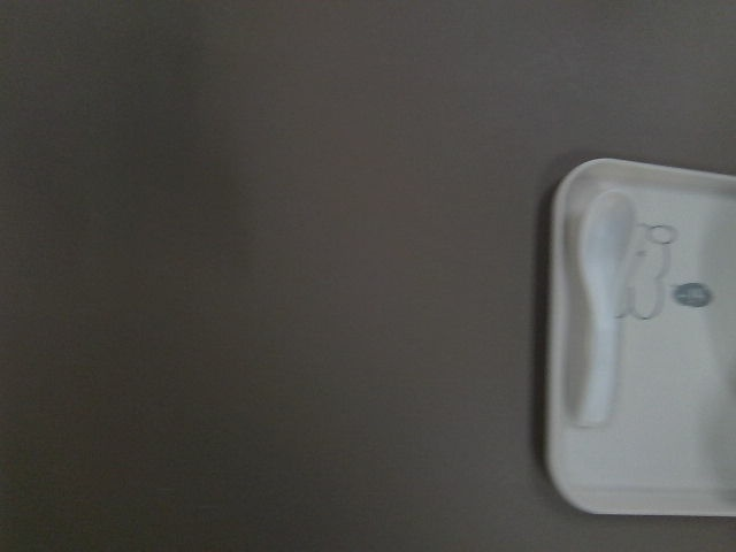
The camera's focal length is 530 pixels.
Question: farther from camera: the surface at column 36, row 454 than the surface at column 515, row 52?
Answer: no

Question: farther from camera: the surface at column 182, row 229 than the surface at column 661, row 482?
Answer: no

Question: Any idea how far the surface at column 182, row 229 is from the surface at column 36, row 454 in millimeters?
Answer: 145

